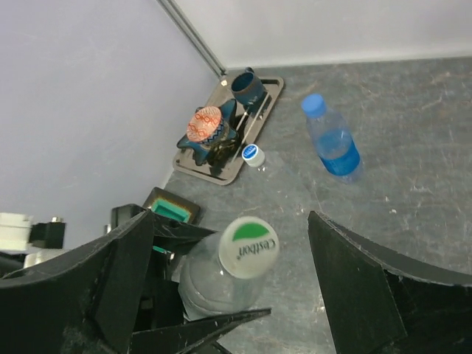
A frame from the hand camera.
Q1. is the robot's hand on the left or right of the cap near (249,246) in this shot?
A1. left

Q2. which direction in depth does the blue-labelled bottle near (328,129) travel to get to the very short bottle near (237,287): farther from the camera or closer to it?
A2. closer

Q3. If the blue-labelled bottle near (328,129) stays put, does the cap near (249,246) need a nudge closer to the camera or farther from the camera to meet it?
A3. farther

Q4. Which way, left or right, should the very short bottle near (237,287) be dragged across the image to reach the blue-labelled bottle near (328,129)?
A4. right

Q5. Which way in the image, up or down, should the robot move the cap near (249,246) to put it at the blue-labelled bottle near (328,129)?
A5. up

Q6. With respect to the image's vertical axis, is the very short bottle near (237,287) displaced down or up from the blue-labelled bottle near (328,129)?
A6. down

